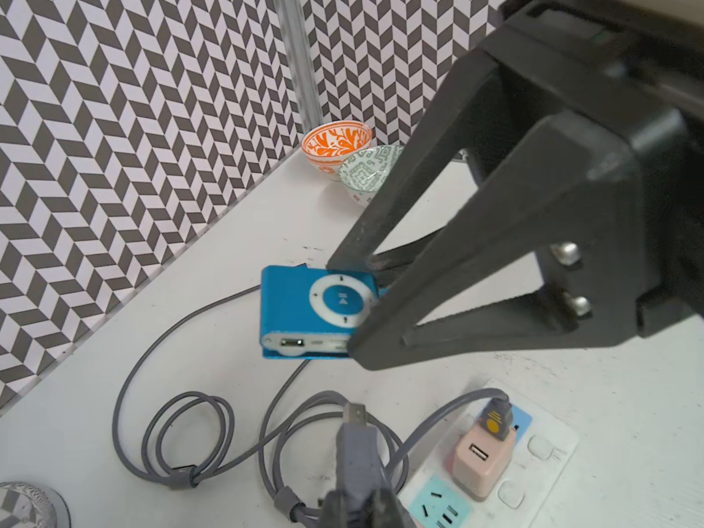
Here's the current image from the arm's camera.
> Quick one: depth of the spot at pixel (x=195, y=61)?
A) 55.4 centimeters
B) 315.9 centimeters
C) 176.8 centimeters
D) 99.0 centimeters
A
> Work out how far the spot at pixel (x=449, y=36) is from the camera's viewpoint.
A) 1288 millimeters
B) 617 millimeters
B
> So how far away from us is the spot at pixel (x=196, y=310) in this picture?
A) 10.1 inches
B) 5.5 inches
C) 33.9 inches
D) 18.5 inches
D
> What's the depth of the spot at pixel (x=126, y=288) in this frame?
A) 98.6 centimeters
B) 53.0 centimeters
B
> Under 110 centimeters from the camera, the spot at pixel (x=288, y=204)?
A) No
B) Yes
B
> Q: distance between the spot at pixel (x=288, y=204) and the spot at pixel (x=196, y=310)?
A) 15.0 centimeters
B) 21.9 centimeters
B
